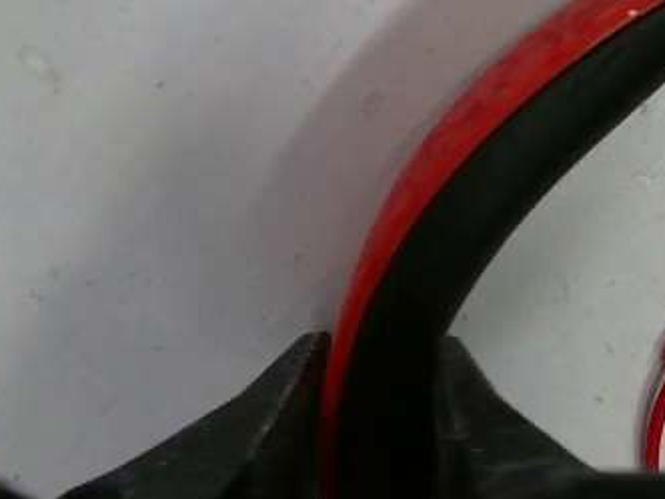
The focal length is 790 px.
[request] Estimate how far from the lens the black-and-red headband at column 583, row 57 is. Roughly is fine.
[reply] 4 in
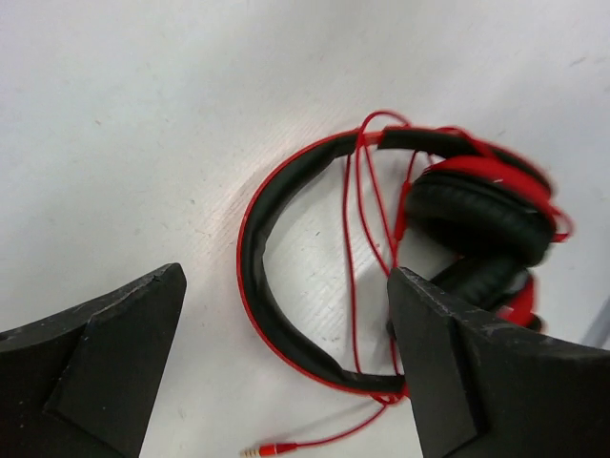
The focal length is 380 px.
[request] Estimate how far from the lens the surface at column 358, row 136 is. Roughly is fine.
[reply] 10 in
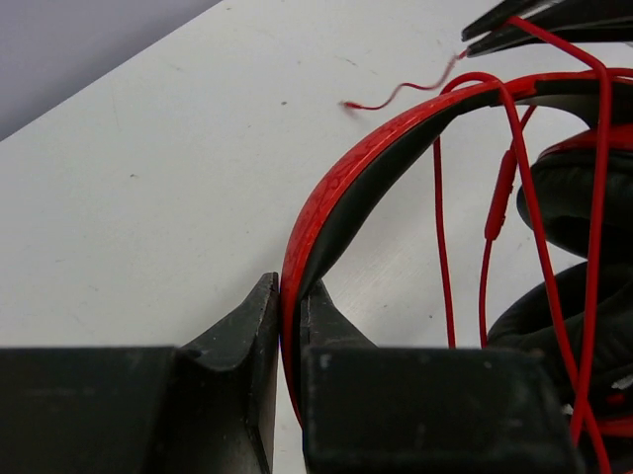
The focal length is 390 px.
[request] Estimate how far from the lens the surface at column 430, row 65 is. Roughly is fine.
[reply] 20 in
